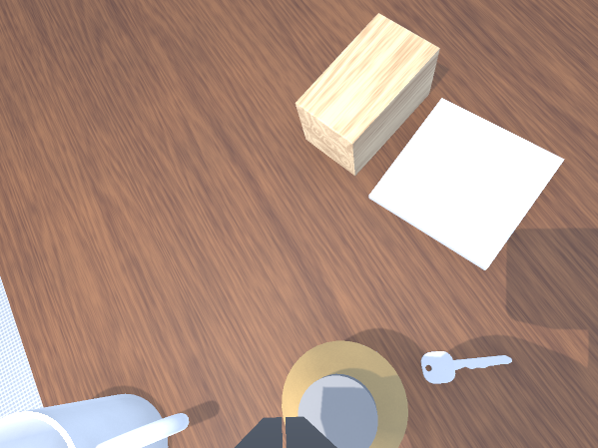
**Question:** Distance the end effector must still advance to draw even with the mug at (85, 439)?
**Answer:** 95 mm

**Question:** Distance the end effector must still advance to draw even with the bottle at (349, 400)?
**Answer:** 40 mm

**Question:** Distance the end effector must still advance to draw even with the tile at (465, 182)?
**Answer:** 175 mm

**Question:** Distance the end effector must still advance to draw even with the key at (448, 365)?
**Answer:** 142 mm

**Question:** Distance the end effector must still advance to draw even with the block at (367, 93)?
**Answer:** 159 mm

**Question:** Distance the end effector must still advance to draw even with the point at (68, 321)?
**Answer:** 209 mm

